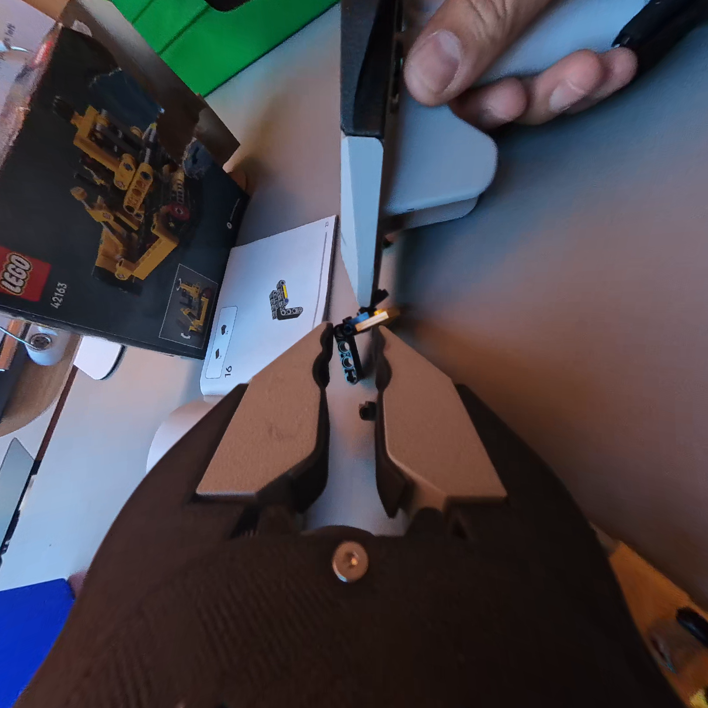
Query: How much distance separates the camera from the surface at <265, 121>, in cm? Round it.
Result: Roughly 27 cm.
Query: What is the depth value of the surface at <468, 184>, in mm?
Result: Roughly 115 mm.
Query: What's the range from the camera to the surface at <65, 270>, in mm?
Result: Roughly 151 mm.
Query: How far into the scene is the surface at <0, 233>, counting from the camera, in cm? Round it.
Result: Roughly 13 cm.
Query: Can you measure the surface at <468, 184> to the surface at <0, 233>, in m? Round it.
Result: Roughly 0.20 m.
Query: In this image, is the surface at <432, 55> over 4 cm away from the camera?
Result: Yep.
